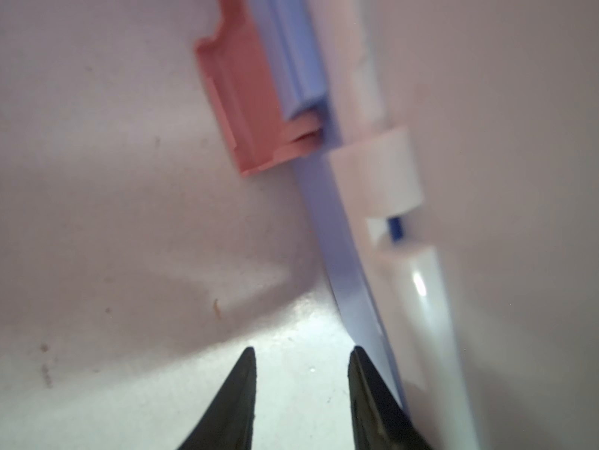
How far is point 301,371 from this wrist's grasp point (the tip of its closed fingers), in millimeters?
46

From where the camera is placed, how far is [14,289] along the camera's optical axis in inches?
3.75

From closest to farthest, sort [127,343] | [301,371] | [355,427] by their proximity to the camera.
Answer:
1. [355,427]
2. [127,343]
3. [301,371]

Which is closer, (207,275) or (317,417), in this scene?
(207,275)

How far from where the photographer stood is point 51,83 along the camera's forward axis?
0.289 feet

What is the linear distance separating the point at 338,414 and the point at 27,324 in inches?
5.91

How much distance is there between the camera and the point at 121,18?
90mm

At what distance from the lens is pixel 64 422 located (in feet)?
0.351

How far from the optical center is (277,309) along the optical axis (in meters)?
0.126

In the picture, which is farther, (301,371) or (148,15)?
(301,371)

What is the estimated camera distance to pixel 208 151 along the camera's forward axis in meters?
0.105

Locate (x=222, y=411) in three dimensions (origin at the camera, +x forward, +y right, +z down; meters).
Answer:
(0.066, -0.020, 0.045)

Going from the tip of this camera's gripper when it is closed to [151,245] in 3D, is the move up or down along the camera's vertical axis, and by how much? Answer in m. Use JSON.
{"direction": "up", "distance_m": 0.042}

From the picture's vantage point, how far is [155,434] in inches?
4.64

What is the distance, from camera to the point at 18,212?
0.300ft

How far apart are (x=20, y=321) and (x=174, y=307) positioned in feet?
0.176

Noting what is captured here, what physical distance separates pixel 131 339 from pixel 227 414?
7.0 centimetres

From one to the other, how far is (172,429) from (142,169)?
0.366 feet

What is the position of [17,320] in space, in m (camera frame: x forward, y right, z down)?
(0.097, -0.107, 0.034)

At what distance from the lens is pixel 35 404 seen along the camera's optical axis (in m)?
0.103

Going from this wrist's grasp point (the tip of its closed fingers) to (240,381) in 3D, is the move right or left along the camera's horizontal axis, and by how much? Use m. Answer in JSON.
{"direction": "left", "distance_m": 0.017}

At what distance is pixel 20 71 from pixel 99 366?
0.351 ft

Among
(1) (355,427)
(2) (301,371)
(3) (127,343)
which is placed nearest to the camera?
(1) (355,427)

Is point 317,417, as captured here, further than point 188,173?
Yes

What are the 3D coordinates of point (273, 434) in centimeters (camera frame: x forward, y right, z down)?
(13.5, -1.4, 10.3)

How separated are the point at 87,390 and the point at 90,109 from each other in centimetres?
10.7

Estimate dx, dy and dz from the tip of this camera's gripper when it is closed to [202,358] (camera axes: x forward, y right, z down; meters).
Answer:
(0.024, -0.045, 0.009)
